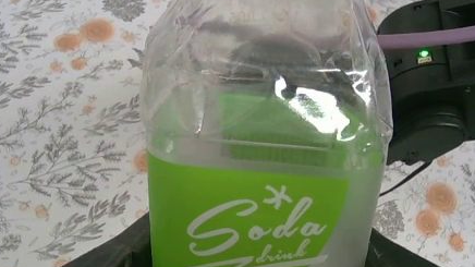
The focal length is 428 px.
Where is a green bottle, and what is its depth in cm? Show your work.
Pixel: (265, 169)
Opposite edges: (148, 156), (385, 156)
Size in the image = 385 − 148 = 237 px
Physical size ≈ 4.9 cm
Distance = focal length × physical size ÷ size in the image = 428 × 4.9 ÷ 237 = 8.8 cm
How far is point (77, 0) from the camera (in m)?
0.578
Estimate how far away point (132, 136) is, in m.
0.494
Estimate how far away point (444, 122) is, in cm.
22.2
